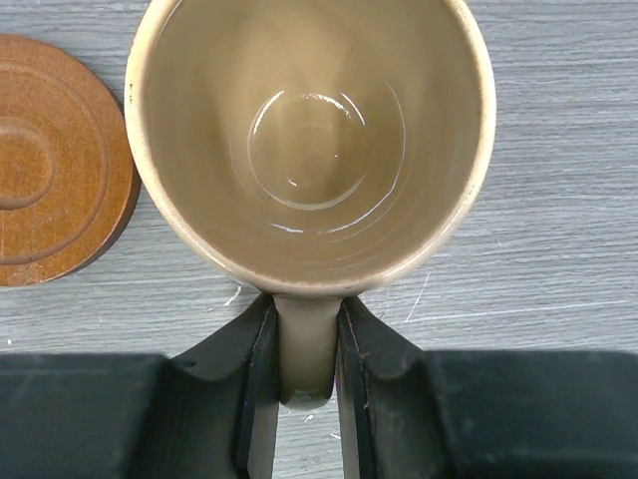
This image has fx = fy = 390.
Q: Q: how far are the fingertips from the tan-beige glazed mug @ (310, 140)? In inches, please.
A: 2.6 inches
